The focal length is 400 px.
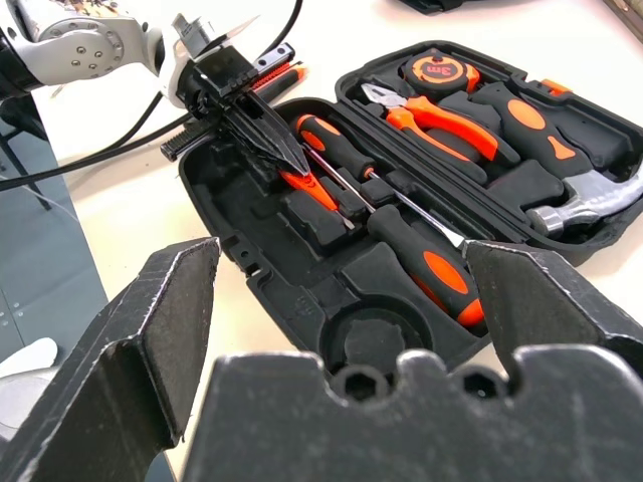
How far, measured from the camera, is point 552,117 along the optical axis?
30.2cm

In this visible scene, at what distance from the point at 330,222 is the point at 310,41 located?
29.7 centimetres

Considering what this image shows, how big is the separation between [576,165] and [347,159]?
0.154m

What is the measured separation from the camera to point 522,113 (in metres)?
0.298

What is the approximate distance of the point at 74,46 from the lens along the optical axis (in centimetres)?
27.1

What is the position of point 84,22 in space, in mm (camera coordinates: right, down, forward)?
(-154, -143, 264)

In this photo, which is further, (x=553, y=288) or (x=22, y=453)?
(x=553, y=288)

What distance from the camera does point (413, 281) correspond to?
227 millimetres

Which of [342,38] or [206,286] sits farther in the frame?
[342,38]

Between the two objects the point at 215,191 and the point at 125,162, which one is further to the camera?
the point at 125,162

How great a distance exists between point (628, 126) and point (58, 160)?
0.463m

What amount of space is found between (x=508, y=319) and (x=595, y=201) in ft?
0.704

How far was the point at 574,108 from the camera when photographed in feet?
1.006

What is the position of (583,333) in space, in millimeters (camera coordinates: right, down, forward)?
(41, 15, 61)

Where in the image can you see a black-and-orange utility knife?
[272, 80]

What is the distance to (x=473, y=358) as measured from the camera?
0.208 m

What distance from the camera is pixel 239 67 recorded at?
0.909ft

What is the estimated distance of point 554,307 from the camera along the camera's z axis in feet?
0.221
